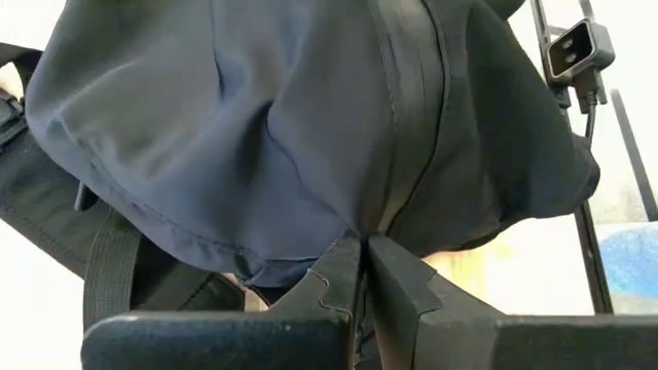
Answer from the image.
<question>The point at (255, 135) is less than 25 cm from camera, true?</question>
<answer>Yes.</answer>
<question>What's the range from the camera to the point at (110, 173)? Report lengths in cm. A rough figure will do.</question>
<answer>Approximately 13 cm.</answer>
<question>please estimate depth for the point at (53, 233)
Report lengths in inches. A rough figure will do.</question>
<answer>Approximately 8 in.</answer>
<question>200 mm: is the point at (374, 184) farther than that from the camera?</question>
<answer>No.</answer>
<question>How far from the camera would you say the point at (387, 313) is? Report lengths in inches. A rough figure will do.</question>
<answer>Approximately 3 in.</answer>
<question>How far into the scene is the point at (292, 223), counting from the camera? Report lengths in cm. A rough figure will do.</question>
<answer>Approximately 12 cm.</answer>
